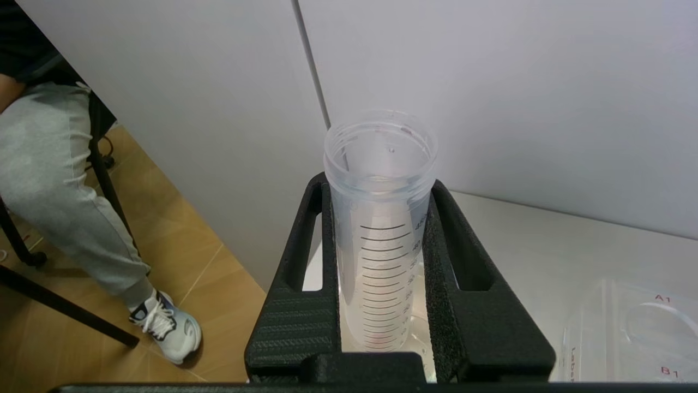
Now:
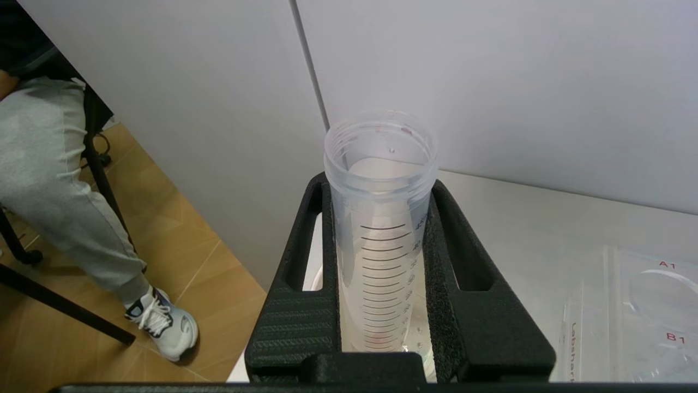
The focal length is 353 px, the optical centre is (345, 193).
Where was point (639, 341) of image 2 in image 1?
[635, 372]
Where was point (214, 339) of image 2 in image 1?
[216, 343]
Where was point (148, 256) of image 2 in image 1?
[151, 259]
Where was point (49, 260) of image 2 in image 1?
[53, 262]
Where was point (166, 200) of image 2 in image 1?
[168, 203]
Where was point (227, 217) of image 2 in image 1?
[231, 225]
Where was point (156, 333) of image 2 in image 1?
[159, 336]
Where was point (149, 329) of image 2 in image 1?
[153, 333]
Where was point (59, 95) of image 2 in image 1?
[65, 101]
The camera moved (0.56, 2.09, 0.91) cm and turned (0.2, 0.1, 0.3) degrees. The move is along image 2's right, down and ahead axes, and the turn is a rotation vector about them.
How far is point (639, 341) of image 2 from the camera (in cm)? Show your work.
Match in image 1: (635, 372)
Lens distortion: small
With the camera's turn undone = (635, 372) rotated by (-0.2, -0.1, -0.3) degrees = (635, 372)
Disparity in y = 372 - 341 = 31 px
Pixels from centre = 372 - 193 = 179 px
Depth = (focal length * move down - pixels from centre * move ahead) / disparity = (353 * 2.09 - 179 * 0.91) / 31 = (737.77 - 162.89) / 31 = 574.88 / 31 = 18.5 cm
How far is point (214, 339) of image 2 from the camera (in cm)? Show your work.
Match in image 1: (216, 343)
Lens distortion: small
With the camera's turn undone = (216, 343) rotated by (-0.2, -0.1, -0.3) degrees = (216, 345)
Disparity in y = 345 - 339 = 6 px, too small to triangulate
Depth by eye ≈ 110.7 cm
